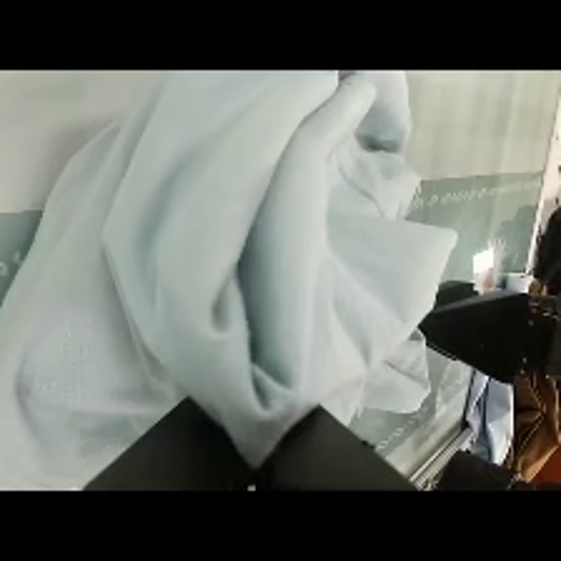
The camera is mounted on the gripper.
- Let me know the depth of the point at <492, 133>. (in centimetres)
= 60.0
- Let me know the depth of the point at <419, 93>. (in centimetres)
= 45.5
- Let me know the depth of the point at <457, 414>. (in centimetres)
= 71.3
